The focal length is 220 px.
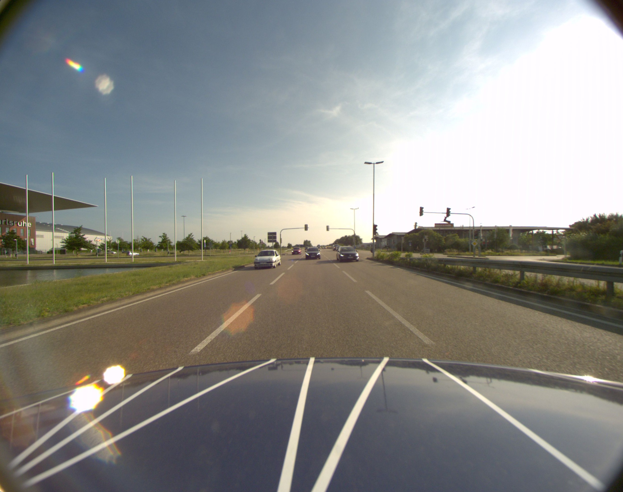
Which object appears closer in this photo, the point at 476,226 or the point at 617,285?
the point at 617,285

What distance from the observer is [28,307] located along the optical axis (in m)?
7.96

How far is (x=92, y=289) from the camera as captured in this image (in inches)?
437

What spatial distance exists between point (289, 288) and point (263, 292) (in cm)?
123

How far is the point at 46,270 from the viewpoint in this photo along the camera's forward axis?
87.0 ft

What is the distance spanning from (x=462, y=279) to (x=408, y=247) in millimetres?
57552

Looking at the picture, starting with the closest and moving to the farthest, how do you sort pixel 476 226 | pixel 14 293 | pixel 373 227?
pixel 14 293 → pixel 373 227 → pixel 476 226

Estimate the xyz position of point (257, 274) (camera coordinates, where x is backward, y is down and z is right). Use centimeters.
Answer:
(-1396, 166, -354)

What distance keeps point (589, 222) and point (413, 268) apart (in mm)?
35417

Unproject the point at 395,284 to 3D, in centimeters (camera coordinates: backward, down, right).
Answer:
(-907, 149, 343)

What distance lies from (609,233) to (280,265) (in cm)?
3546

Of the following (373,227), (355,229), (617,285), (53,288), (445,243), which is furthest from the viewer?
(445,243)

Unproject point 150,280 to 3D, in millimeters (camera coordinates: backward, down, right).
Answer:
(-13546, 2005, -10045)

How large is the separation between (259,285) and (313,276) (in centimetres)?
332

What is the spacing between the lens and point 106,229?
101ft

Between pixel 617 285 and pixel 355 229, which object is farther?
pixel 355 229

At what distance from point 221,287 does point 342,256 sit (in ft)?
46.4

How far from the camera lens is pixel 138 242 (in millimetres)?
66831

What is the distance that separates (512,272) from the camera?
694cm

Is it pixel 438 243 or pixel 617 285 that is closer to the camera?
pixel 617 285

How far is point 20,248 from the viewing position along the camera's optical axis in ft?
199

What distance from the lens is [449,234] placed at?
69188mm

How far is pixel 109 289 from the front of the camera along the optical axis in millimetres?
11187
